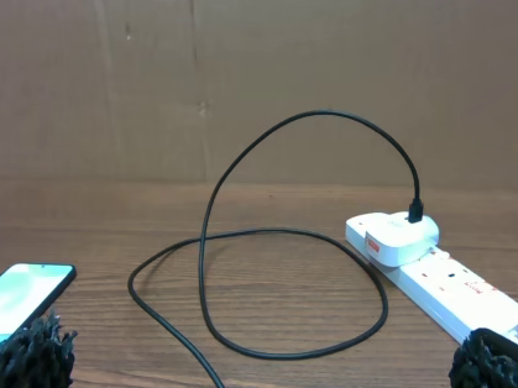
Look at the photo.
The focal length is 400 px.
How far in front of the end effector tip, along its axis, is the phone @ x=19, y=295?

9.4 inches

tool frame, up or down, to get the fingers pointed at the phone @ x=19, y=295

Down

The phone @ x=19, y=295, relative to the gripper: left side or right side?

Left

